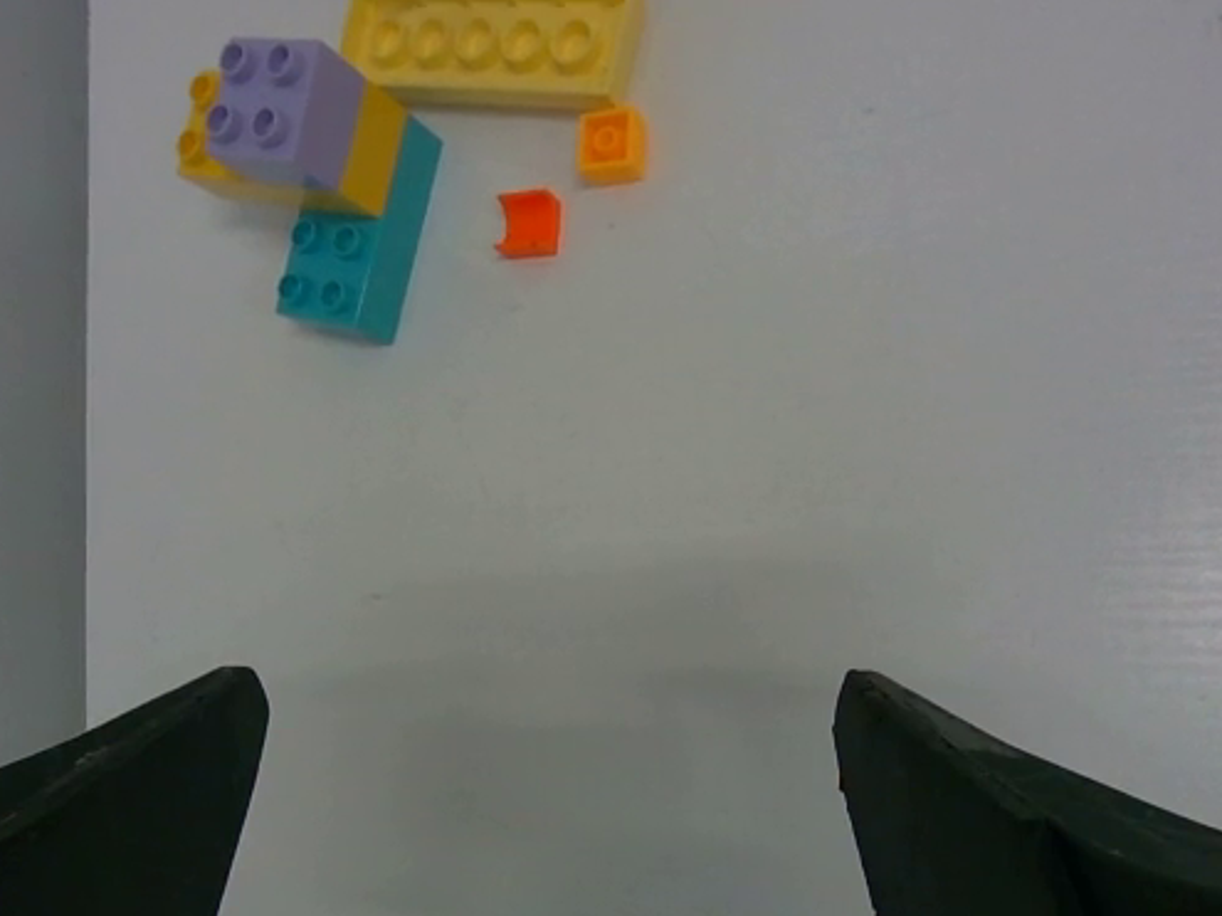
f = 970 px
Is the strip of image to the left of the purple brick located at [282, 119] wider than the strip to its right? no
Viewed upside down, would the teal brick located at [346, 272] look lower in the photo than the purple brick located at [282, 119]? no
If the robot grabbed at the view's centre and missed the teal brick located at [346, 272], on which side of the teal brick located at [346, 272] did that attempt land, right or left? right
